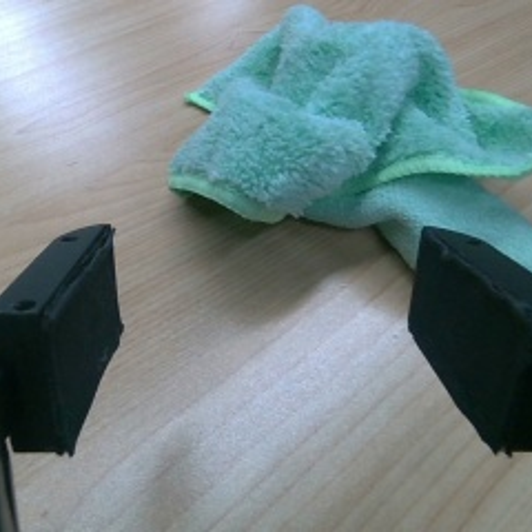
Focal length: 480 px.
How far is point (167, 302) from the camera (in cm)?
17.0
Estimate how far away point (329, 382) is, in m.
0.15
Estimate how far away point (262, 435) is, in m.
0.14
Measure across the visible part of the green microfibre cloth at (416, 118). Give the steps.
Actual span ≈ 6.9 cm
Opposite edges: (384, 234), (438, 42)
Span in the image = √((438 - 384)² + (234 - 42)²) = 199 px
